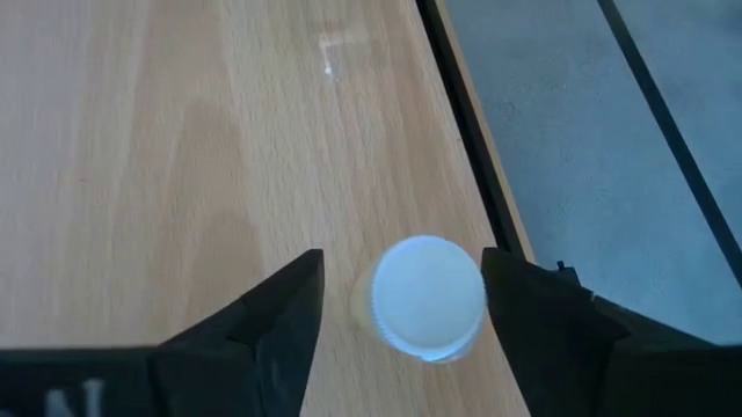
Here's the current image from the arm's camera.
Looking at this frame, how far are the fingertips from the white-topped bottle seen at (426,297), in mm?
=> 27
